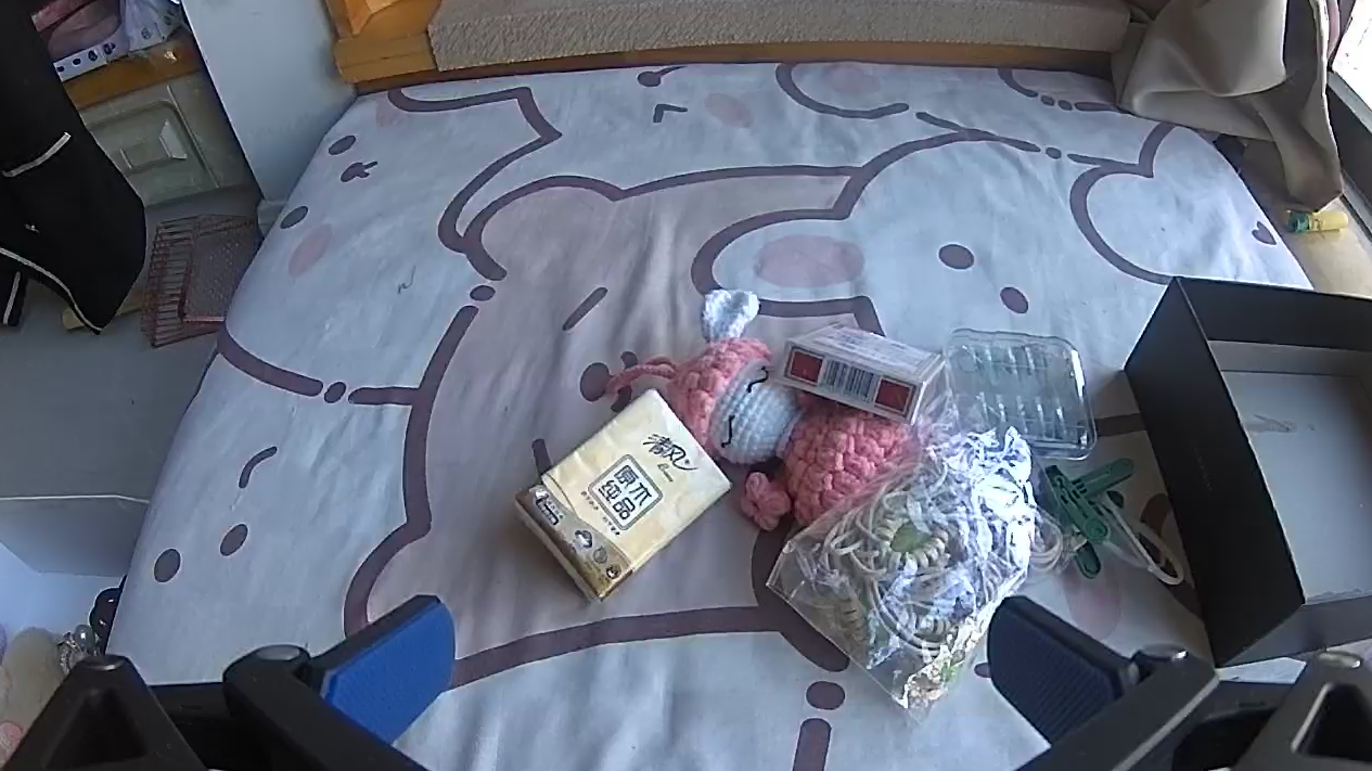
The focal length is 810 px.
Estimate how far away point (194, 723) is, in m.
0.079
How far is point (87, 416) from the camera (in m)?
0.615
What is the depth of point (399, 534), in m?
0.350
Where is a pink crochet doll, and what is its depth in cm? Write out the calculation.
Pixel: (725, 394)
Opposite edges: (698, 354), (852, 495)
Size in the image = √((852 - 698)² + (495 - 354)²) = 209 px
Real size ≈ 8.8 cm
Distance from the camera = focal length · real size / size in the image = 810 · 8.8 / 209 = 34.1 cm
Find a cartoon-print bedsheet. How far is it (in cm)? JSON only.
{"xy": [478, 247], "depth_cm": 46.1}
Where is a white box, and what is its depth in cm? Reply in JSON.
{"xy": [31, 561], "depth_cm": 48.9}
